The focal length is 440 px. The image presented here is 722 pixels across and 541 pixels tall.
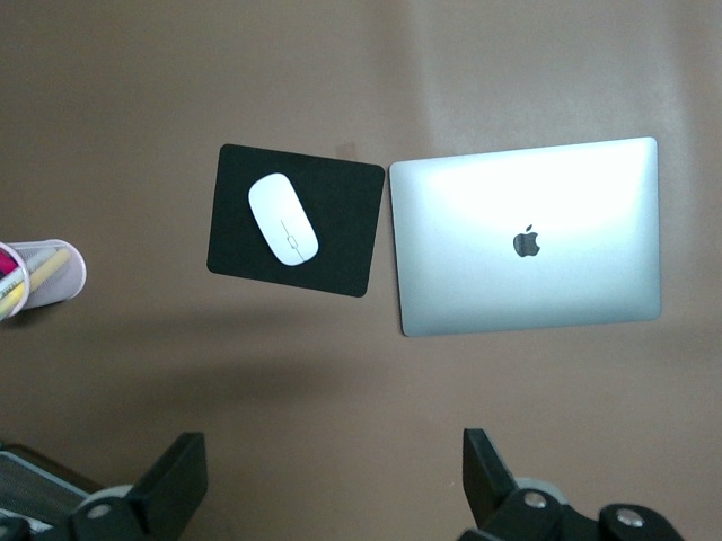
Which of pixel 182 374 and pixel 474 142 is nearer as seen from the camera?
pixel 474 142

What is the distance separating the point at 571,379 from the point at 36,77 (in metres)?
0.763

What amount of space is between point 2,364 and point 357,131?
0.574 metres

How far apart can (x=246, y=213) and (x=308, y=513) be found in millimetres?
402

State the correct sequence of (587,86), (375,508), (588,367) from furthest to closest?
(375,508) > (588,367) > (587,86)

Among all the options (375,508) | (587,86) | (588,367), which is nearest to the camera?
(587,86)

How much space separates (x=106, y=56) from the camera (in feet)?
1.757

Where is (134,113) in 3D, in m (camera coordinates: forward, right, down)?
(0.540, -0.286, -0.202)

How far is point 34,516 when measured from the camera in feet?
1.886

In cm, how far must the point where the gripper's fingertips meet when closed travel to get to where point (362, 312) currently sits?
37.9

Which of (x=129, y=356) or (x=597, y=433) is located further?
(x=129, y=356)

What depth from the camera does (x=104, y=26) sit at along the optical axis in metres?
0.532

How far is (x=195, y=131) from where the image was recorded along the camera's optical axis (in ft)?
1.758

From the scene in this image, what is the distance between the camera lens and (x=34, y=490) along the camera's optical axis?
1.871ft

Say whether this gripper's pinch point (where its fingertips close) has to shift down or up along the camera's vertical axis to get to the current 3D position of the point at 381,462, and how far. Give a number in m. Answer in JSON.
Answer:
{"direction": "down", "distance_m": 0.179}

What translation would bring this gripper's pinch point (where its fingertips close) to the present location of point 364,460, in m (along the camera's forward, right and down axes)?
(0.399, 0.011, 0.177)

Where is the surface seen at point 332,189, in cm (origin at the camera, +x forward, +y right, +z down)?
(52.9, -3.9, -10.3)

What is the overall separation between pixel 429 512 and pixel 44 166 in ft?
2.195

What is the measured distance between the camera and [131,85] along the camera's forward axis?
0.537 metres

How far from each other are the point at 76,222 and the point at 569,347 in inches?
25.26

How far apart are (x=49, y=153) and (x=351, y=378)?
1.583 feet

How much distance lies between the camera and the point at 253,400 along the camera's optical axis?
568 millimetres

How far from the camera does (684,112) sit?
1.589 ft

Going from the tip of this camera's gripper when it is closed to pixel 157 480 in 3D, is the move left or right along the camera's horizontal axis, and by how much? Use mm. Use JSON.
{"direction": "left", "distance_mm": 46}

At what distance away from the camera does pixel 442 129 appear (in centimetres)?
51.0

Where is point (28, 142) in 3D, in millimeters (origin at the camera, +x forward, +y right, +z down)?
(556, -431, -171)

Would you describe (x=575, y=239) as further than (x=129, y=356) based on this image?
No
